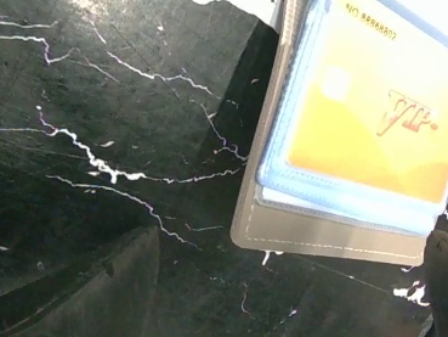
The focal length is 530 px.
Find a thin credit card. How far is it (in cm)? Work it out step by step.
Pixel: (386, 117)
Endpoints: (366, 184), (412, 25)
Span in pixels = √((412 − 366)² + (184 − 25)²) = 166 px
Real span ≈ 5.4 cm
Depth = focal length × real span ÷ span in pixels = 530 × 5.4 ÷ 166 = 17.2 cm
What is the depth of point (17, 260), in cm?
13.4
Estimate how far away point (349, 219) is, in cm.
17.8
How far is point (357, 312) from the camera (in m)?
0.237
